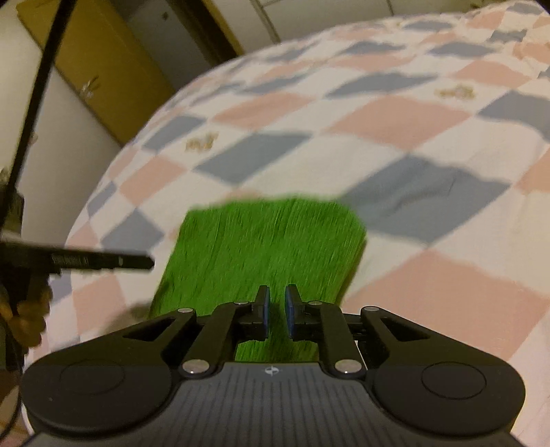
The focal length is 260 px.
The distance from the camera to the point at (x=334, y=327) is 84 mm.
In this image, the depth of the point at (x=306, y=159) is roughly 337 mm.
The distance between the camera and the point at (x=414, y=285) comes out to 187 mm.
